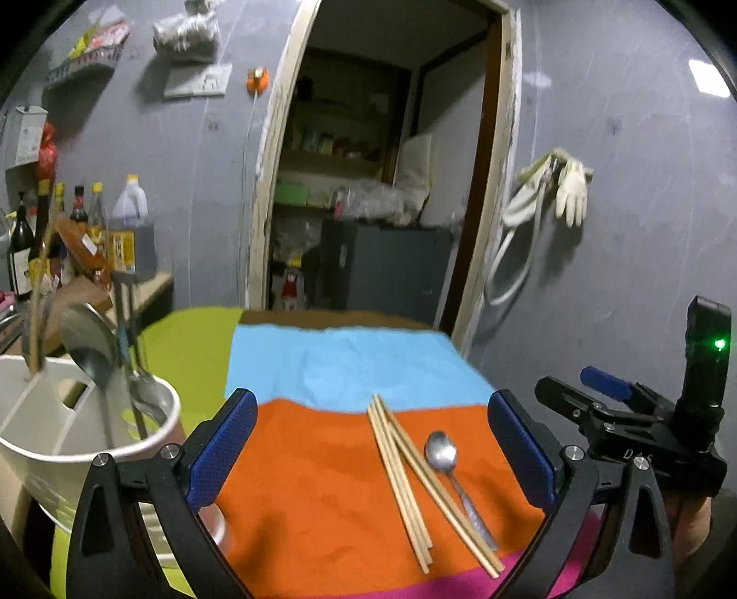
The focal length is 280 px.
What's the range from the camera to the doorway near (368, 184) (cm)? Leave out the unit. 125.0
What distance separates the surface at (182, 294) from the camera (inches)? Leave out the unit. 24.6
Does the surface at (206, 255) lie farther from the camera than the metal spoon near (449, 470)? Yes.
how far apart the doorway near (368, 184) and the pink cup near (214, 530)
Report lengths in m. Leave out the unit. 1.355
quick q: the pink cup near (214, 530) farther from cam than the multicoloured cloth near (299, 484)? No.
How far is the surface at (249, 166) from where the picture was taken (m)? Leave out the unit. 0.572
